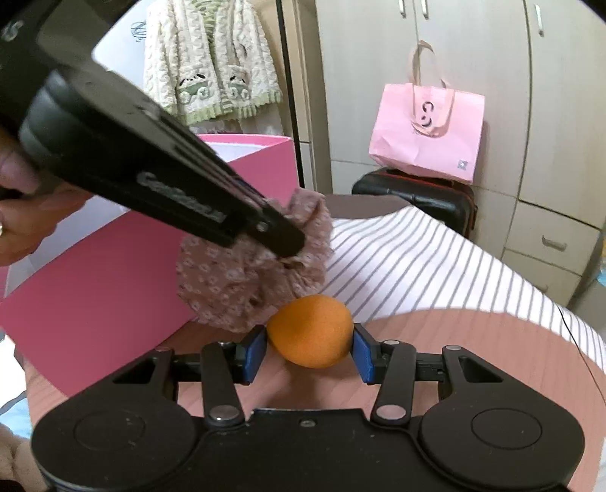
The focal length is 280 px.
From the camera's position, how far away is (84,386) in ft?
0.500

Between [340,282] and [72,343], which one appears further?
[340,282]

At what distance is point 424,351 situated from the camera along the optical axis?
7.34 inches

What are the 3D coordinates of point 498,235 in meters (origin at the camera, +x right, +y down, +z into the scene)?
(0.646, -0.112, 0.793)

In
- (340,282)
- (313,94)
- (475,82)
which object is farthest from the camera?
(313,94)

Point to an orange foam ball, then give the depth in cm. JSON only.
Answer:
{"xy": [310, 331], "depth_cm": 13.1}

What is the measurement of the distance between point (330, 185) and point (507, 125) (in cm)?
86.9

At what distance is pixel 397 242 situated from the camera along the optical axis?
0.970 feet

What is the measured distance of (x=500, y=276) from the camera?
0.761 feet

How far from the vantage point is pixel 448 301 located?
0.721ft

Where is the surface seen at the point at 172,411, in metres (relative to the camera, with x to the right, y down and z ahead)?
(-0.031, 0.033, 0.054)

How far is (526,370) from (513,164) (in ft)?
2.524

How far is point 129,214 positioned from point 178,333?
110mm

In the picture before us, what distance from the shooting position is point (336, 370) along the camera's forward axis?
0.602 ft

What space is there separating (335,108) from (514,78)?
62.9 centimetres

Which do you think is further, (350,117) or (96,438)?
(350,117)

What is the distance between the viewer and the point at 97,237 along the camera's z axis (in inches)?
5.47

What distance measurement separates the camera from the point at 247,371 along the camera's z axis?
3.84 inches
